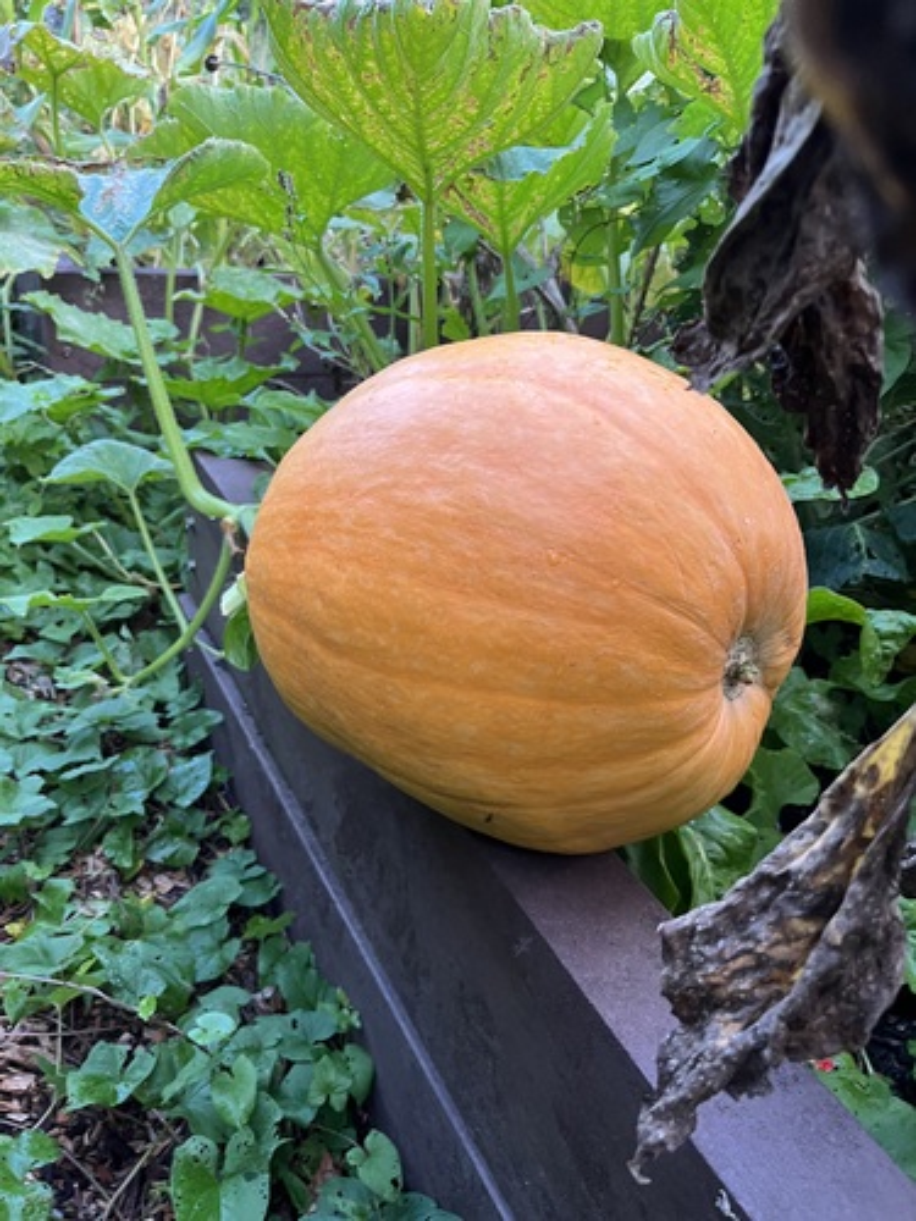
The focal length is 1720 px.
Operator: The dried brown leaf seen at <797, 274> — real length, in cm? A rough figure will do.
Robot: 19 cm
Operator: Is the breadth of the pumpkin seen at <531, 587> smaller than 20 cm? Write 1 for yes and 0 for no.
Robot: 0
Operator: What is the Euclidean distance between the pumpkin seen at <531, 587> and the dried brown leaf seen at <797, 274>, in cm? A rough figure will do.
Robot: 42 cm
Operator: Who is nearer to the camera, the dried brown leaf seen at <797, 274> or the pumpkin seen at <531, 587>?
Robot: The dried brown leaf
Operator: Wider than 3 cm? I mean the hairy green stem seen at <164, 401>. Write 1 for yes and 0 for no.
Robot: 0
